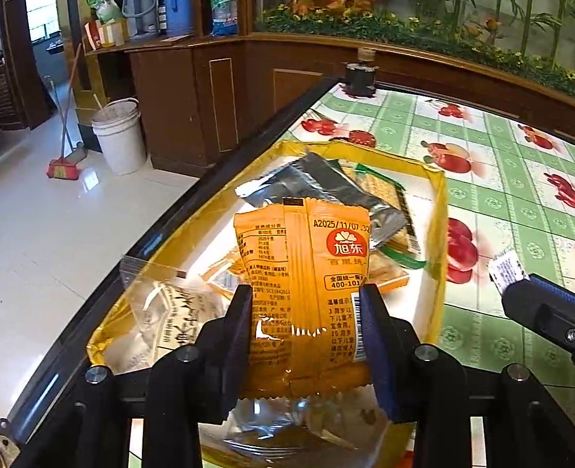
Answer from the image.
> Checking: how far is point (427, 58) from my camera right now, in inches? Round it. Return JSON.
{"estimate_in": 39}
> Camera-to-yellow tray at (437, 233) range, in inches? Round it. Return JSON.
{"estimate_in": 10}
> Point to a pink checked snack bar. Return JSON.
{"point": null}
> Check the photo: how much farther is point (223, 107) than point (363, 34), in inches? Round it. Return JSON.
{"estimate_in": 13}
> I'm trying to tell which is farther from the camera, point (177, 25) or the orange snack packet at (307, 279). Return JSON.
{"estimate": "point (177, 25)"}
> Find a dark jar. Give the pixel, then the depth in inches. Return JSON.
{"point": [360, 78], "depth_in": 21}
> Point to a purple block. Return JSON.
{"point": null}
